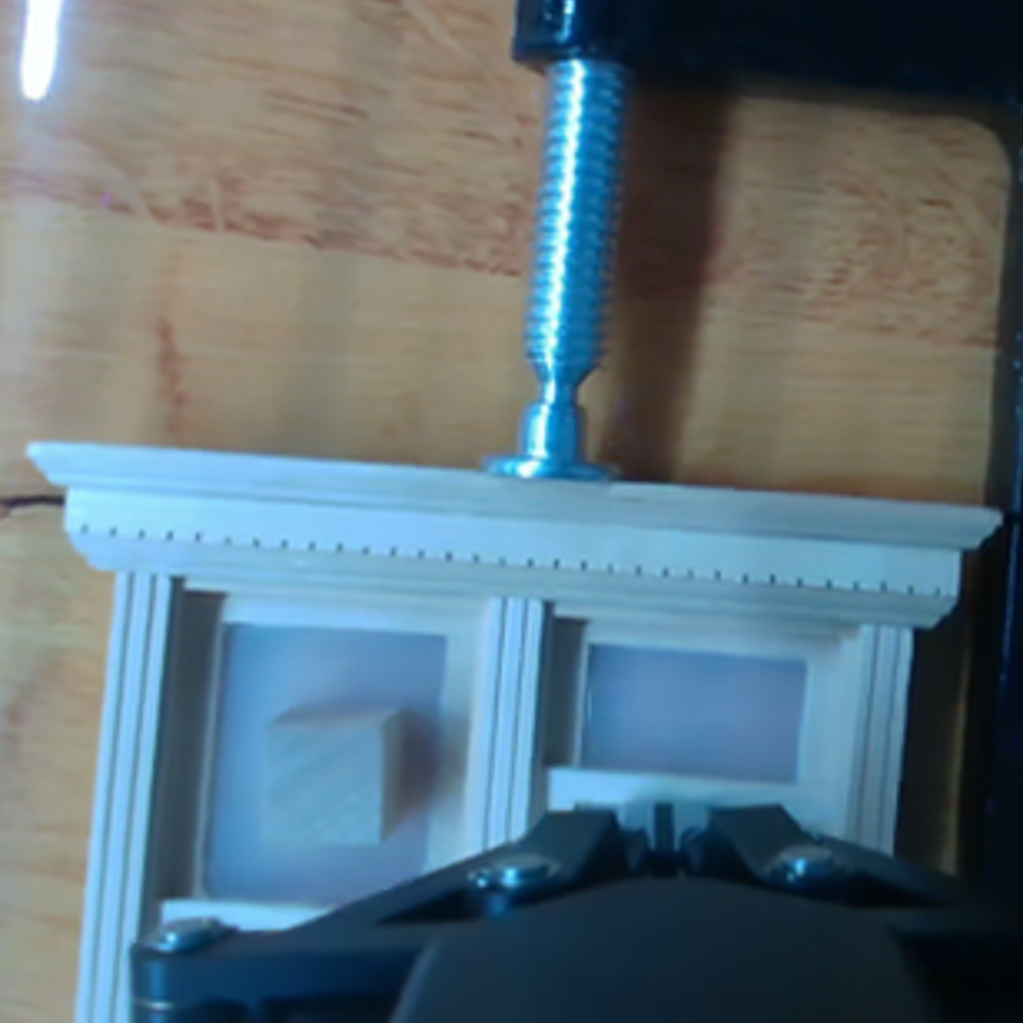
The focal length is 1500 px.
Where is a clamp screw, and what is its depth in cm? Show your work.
Position in the image: (576, 260)
Endpoints: (545, 478), (568, 60)
Span in pixels = sqrt((568 - 545)^2 + (478 - 60)^2) = 419 px
Physical span ≈ 7.0 cm
Distance = focal length * physical span / span in pixels = 1500 * 7.0 / 419 = 25.1 cm
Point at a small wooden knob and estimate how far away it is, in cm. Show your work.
Position in the image: (333, 768)
Endpoints: (331, 850), (336, 707)
Span in pixels = sqrt((336 - 331)^2 + (850 - 707)^2) = 143 px
Physical span ≈ 2.4 cm
Distance = focal length * physical span / span in pixels = 1500 * 2.4 / 143 = 25.2 cm
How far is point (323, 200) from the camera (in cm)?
27.3
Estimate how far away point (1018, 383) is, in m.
0.26
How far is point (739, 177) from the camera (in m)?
0.27
